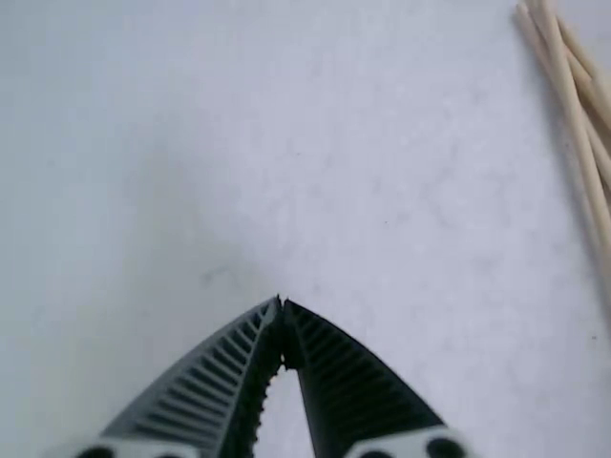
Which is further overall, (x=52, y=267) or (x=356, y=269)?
(x=52, y=267)

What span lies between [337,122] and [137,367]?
144 mm

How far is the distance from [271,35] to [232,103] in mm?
42

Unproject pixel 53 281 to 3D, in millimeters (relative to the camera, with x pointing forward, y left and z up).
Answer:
(215, 125, -26)

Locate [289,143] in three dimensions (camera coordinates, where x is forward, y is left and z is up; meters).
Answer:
(0.206, 0.008, 0.041)

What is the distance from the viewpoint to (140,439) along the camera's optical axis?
0.257 ft

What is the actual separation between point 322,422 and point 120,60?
0.230 m

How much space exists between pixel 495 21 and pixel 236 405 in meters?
0.199

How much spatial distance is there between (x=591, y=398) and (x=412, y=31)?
6.73 inches

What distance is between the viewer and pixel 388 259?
18.2 cm

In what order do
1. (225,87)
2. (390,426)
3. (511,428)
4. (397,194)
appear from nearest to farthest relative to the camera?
(390,426), (511,428), (397,194), (225,87)

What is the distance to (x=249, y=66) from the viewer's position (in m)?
0.223

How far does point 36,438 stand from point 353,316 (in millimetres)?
154

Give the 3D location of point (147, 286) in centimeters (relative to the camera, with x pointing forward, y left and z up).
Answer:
(20.2, 7.4, -2.7)

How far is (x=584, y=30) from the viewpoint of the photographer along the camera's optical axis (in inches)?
7.42

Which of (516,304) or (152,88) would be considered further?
(152,88)

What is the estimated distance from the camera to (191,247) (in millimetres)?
203

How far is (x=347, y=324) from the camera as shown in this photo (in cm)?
17.9

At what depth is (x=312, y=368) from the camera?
10.1 cm

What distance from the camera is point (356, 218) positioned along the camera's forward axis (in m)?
0.189

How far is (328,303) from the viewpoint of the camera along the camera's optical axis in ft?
0.599

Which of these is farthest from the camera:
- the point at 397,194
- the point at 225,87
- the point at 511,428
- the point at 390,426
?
the point at 225,87
